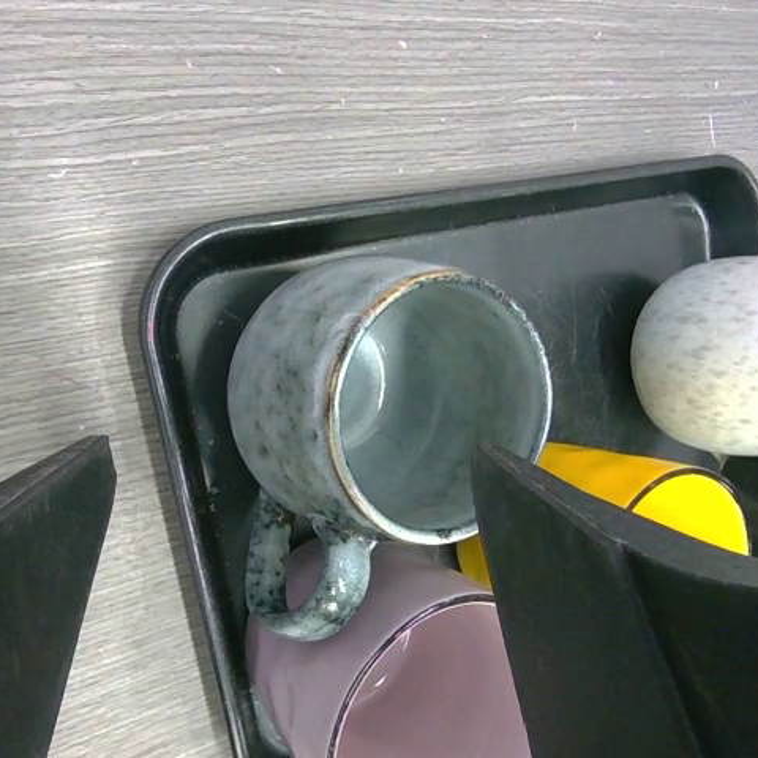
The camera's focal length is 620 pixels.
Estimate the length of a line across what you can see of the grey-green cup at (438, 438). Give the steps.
Physical span ~ 9.7 cm
Endpoints: (242, 456), (547, 429)
Span in the image = sqrt((547 - 242)**2 + (456 - 429)**2) = 306 px
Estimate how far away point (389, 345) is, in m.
0.25
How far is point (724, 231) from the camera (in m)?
0.34
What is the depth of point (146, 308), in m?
0.20
